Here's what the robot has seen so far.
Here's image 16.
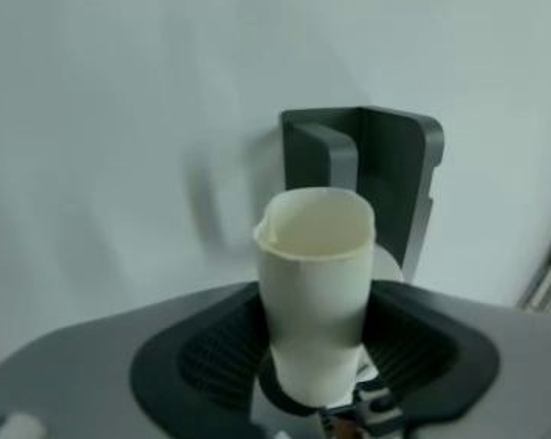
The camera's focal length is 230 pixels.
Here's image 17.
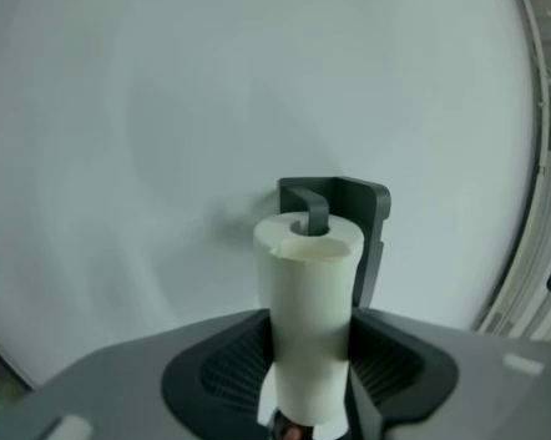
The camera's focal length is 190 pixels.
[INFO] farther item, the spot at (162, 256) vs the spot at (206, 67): The spot at (162, 256)
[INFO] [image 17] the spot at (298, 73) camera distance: 19.7cm
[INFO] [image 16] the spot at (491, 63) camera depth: 16.9cm
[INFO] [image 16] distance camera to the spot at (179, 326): 6.6cm
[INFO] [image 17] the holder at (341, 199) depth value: 22.9cm
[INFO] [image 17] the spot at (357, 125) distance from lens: 22.3cm
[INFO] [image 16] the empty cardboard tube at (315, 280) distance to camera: 7.5cm
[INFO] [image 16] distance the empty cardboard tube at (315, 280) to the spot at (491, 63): 33.3cm
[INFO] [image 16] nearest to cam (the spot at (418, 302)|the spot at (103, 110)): The spot at (418, 302)
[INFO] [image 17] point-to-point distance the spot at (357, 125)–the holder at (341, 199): 10.7cm
